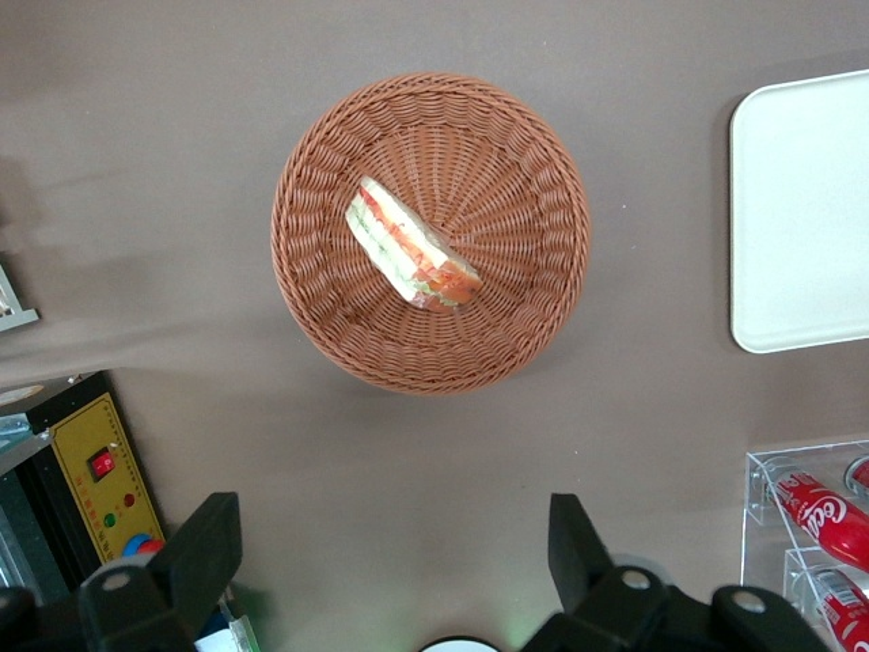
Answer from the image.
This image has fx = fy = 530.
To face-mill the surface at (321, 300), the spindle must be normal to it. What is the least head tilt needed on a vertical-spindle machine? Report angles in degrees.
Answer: 58°
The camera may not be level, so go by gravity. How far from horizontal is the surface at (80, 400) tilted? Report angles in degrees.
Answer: 86°
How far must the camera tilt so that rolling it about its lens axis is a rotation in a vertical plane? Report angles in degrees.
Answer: 75°
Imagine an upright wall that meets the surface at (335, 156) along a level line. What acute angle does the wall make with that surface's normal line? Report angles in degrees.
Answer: 58°
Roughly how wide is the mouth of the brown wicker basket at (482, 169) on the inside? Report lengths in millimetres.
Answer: 273 mm
